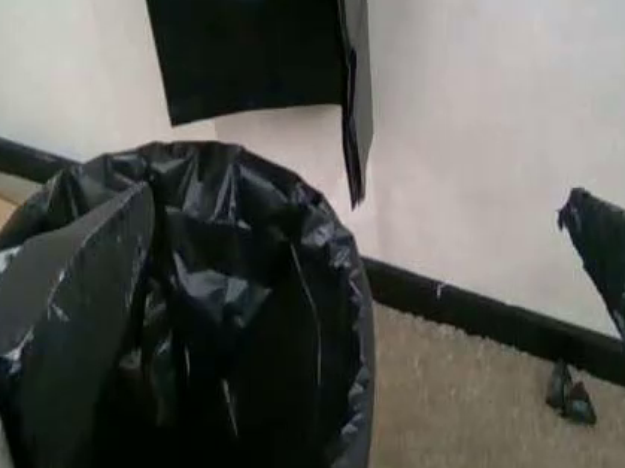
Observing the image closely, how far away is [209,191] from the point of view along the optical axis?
0.370m

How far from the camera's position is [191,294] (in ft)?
1.321

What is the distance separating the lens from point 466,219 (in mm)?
515

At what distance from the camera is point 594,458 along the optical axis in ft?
1.656

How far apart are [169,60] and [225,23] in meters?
0.064

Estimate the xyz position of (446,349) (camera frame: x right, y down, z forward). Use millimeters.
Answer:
(156, 100, 575)

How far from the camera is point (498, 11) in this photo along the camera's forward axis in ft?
1.296

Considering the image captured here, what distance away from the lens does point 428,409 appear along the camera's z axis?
1.762 ft

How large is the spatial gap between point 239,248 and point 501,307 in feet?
1.072

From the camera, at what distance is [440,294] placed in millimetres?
575

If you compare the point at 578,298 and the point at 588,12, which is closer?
the point at 588,12

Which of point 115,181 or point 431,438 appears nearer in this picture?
point 115,181

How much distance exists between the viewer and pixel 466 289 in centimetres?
56.7

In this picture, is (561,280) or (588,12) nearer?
(588,12)

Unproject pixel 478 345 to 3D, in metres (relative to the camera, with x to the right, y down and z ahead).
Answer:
(0.192, 0.096, 0.574)

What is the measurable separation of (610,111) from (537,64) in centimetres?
6.8

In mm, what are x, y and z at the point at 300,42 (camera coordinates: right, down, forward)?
(-12, -141, 465)

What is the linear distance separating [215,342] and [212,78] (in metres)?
0.198

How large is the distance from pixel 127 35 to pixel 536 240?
18.91 inches

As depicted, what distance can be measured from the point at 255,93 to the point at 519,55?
9.79 inches

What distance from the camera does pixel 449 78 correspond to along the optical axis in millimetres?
440
